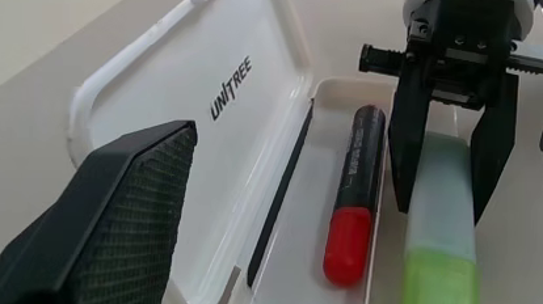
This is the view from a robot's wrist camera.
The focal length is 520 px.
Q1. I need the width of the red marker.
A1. 1.9 centimetres

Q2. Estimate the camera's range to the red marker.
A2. 21.7 centimetres

